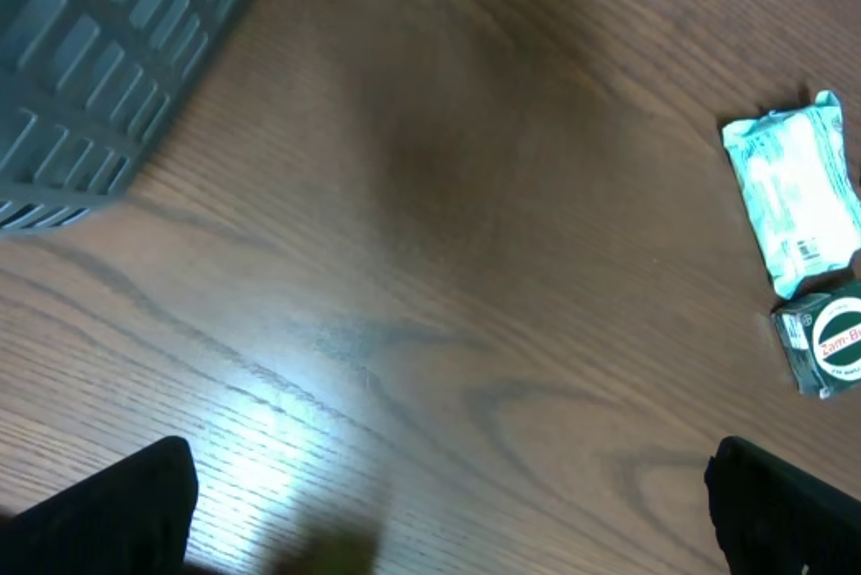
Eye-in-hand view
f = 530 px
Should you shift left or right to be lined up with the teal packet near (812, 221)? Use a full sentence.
To reach the teal packet near (812, 221), the hand has to go right.
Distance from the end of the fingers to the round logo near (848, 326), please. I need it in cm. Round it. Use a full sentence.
The distance separating the round logo near (848, 326) from the fingertips is 38 centimeters.
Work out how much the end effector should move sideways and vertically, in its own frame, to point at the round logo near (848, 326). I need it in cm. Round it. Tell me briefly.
You'd move 27 centimeters to the right and 11 centimeters down.
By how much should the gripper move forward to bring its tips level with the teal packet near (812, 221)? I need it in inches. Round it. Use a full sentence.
Looking down the gripper's axis, the fingertips are behind the teal packet near (812, 221) by 10 inches.
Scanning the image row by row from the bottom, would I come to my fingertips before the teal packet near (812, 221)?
Yes.
